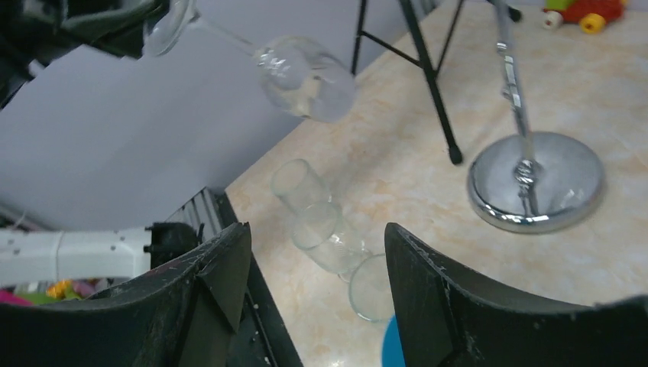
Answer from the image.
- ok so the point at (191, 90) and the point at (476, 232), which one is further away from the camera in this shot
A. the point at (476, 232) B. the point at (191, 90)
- B
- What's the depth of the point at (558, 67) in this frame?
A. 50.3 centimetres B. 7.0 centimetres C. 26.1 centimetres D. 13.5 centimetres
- A
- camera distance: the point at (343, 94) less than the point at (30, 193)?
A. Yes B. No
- A
